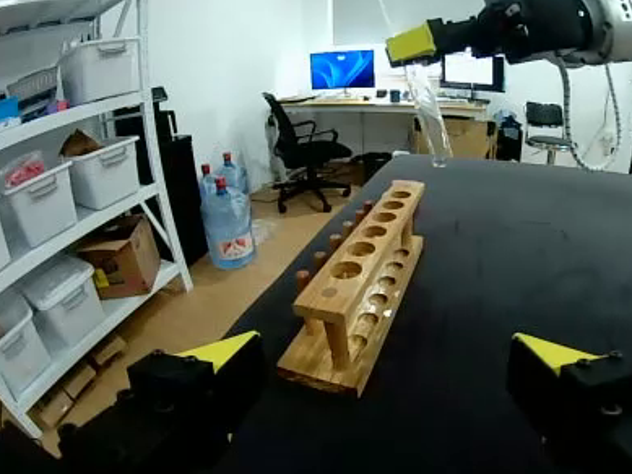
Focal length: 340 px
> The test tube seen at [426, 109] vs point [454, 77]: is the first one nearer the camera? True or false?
true
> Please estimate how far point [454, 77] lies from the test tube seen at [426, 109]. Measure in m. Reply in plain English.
The straight-line distance between point [454, 77] and the test tube seen at [426, 109] is 2.58 m.
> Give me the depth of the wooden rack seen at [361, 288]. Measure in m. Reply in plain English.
In this image, the depth of the wooden rack seen at [361, 288] is roughly 0.22 m.
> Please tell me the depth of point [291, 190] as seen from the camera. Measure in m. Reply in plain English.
As far as I can tell, point [291, 190] is 2.72 m from the camera.
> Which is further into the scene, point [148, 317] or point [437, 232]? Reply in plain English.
Measured from the camera, the farther of point [148, 317] and point [437, 232] is point [148, 317].
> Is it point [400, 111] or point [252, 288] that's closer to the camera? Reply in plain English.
Comparing point [400, 111] and point [252, 288], the smaller distance from the camera belongs to point [252, 288].
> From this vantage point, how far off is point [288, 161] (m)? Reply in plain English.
The depth of point [288, 161] is 2.27 m.
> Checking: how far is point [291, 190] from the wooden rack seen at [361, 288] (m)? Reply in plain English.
The wooden rack seen at [361, 288] lies at a distance from point [291, 190] of about 2.54 m.
